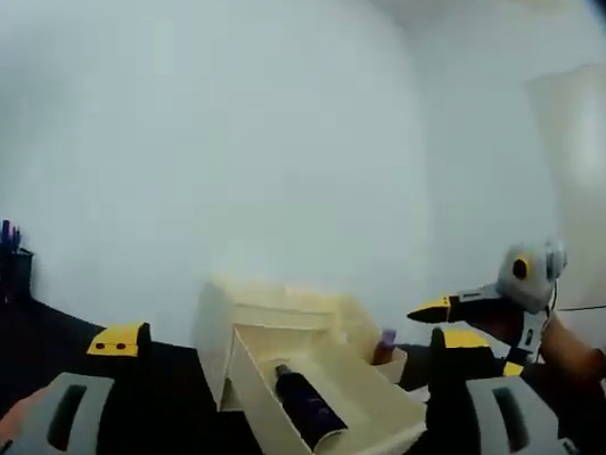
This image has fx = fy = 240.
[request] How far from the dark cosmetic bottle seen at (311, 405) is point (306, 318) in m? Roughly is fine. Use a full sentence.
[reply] The vector from point (306, 318) to the dark cosmetic bottle seen at (311, 405) has a length of 0.12 m.
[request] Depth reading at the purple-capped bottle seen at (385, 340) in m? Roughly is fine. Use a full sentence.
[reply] The image puts the purple-capped bottle seen at (385, 340) at a depth of 0.39 m.
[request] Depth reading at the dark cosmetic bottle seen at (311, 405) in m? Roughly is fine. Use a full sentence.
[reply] The image puts the dark cosmetic bottle seen at (311, 405) at a depth of 0.17 m.
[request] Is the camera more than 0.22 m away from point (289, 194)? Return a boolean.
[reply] True
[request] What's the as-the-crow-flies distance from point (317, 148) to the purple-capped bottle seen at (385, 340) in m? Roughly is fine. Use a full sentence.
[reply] The distance of point (317, 148) from the purple-capped bottle seen at (385, 340) is about 0.45 m.
